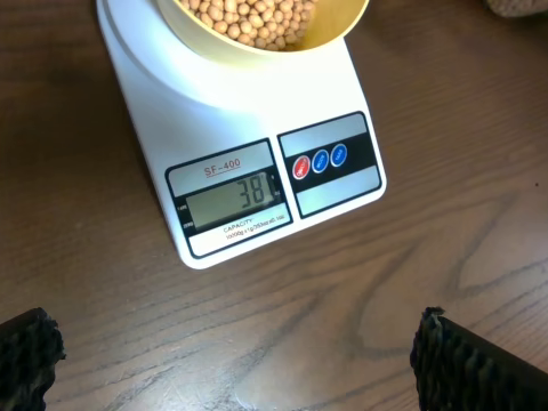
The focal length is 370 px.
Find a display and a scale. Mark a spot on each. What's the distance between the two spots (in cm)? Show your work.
Display: at (242, 195), depth ≈ 22.3 cm
Scale: at (257, 137), depth ≈ 22.6 cm
Gap across the image ≈ 3.7 cm
Depth gap = 22.6 - 22.3 = 0.3 cm
Total distance = √(gap across the image² + depth gap²) = √(3.7² + 0.3²) = 3.7 cm
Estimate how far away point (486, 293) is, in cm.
29.4
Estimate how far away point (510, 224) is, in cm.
30.8
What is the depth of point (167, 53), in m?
0.20
